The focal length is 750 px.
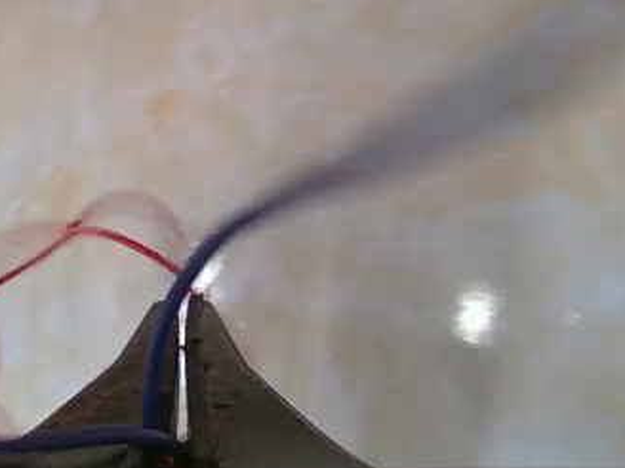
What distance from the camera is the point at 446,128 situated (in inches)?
8.14

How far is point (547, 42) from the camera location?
0.200 m

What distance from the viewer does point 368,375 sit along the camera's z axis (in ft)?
0.676

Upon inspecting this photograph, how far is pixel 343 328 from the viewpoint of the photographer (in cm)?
21.0

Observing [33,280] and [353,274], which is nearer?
[353,274]

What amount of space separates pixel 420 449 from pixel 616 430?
0.150 ft

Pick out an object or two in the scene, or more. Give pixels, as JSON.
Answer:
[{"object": "dark blue wire", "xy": [221, 240]}]

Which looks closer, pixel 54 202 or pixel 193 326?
pixel 193 326

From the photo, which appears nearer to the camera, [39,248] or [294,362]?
[294,362]

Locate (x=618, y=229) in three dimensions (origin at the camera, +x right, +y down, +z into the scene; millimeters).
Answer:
(72, -1, 189)

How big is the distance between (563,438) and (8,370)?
17.6 centimetres

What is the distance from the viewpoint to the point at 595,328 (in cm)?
18.8

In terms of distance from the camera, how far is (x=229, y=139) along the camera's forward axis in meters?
0.230

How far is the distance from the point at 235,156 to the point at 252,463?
161 mm

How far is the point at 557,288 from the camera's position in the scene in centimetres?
19.2

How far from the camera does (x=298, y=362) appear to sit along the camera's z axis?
213 millimetres

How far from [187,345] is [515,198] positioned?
0.111 meters

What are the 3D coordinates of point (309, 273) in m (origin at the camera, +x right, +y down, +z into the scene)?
(-0.001, 0.011, 0.215)
